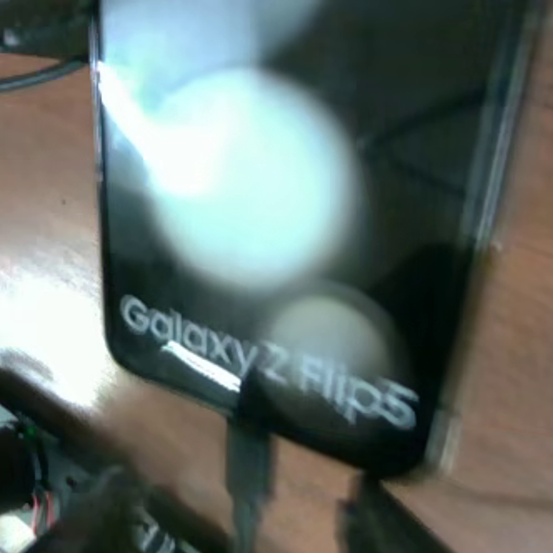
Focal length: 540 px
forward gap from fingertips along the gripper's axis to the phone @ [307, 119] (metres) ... 0.01
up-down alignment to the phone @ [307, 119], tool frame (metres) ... 0.06 up
